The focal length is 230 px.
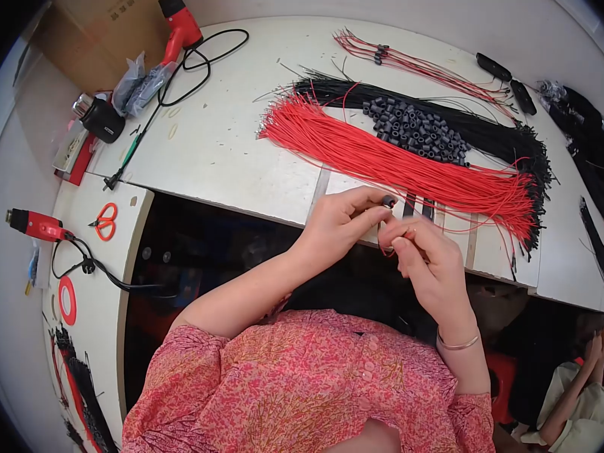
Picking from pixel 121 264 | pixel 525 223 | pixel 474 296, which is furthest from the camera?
pixel 474 296

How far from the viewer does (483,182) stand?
0.28 meters

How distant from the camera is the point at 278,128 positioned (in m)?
0.35

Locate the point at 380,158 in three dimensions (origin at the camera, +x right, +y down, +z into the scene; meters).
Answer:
(0.114, -0.100, 0.314)

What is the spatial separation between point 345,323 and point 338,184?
0.667 ft

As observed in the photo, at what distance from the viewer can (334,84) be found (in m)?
0.34

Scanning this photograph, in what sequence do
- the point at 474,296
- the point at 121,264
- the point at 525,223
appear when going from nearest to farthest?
the point at 525,223
the point at 121,264
the point at 474,296

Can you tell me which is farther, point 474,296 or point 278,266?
point 474,296

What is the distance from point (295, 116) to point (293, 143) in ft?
0.16

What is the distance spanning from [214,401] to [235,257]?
889 millimetres

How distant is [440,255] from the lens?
189mm

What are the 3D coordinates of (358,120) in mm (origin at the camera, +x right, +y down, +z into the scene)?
(92, -178, 350)

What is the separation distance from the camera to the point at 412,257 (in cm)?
20.3

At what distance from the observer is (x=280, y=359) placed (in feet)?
0.70

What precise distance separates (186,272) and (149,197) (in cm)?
50.1

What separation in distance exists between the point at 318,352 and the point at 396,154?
28.8 centimetres

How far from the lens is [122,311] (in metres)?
0.35

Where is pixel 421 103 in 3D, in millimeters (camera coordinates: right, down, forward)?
(207, -222, 329)

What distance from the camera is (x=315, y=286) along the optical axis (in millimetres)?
387

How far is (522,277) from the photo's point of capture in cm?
24.7

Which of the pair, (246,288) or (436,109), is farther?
(436,109)

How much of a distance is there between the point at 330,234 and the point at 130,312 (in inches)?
33.06

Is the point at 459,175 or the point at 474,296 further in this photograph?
the point at 474,296
